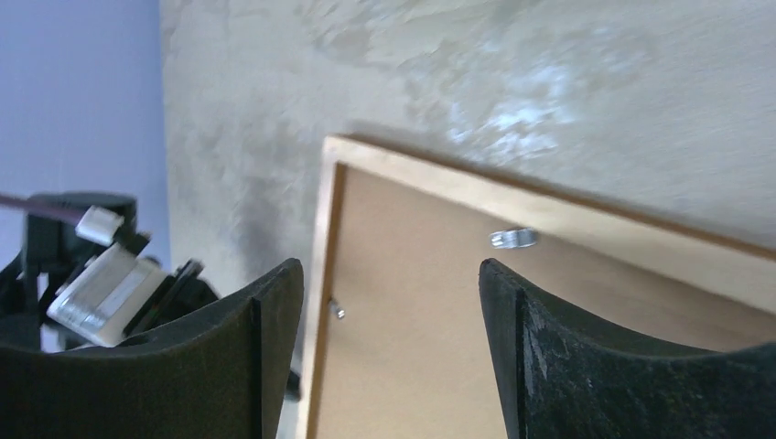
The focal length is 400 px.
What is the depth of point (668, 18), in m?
0.14
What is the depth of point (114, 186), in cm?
56.3
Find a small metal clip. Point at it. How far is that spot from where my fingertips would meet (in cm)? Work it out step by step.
Where the fingertips would meet: pixel (391, 267), depth ≈ 15.0 cm
Small metal clip: pixel (518, 238), depth ≈ 18.5 cm
Forward = object depth - fingertip depth = 18.5 - 15.0 = 3.5 cm
Right of the fingertips ≈ 5.9 cm
Down from the fingertips ≈ -1.0 cm
Straight-line distance = sqrt(forward^2 + right^2 + down^2) = sqrt(3.5^2 + 5.9^2 + (-1.0)^2) = 6.9 cm
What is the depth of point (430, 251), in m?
0.22
